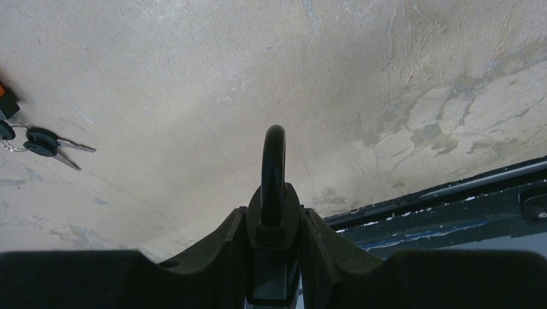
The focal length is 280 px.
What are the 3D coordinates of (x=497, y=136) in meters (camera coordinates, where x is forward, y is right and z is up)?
(0.239, 0.189, 0.019)

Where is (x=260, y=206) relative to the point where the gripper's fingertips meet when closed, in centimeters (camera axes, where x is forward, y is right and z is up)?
(-2.4, -0.6, 0.5)

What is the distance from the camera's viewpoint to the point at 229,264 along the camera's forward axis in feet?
0.23

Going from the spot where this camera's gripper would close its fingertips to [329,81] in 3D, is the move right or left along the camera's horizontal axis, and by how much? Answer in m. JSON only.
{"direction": "right", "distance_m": 0.039}

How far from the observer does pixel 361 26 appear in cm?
17.1

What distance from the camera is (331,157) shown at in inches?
10.54

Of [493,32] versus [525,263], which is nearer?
[525,263]

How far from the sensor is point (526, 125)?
228 millimetres

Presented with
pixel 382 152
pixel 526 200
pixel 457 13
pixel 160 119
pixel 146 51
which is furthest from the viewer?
pixel 526 200

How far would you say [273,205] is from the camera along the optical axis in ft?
0.36

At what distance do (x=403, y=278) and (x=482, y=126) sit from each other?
254 millimetres

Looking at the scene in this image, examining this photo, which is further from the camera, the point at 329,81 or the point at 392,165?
the point at 392,165

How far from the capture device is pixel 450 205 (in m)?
0.32

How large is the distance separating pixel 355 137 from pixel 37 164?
12.82 inches

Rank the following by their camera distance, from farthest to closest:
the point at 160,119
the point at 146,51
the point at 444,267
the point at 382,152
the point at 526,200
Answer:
the point at 526,200
the point at 382,152
the point at 160,119
the point at 146,51
the point at 444,267

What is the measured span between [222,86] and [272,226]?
0.433ft

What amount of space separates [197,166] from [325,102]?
0.15m

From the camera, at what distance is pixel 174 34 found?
179mm

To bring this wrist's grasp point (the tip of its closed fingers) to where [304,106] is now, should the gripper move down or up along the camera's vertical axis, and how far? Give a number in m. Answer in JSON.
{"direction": "up", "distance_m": 0.067}

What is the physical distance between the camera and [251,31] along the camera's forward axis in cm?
17.6

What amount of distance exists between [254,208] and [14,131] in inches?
9.71

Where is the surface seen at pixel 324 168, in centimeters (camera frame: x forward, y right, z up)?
(28.0, 4.5, -1.0)

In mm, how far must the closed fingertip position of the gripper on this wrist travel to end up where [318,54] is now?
107

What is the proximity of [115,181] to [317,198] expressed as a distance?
22.8 centimetres

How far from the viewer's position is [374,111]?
0.728 ft

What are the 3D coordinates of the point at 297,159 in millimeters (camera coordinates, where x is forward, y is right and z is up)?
(270, 18, -1)

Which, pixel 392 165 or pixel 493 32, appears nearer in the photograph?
pixel 493 32
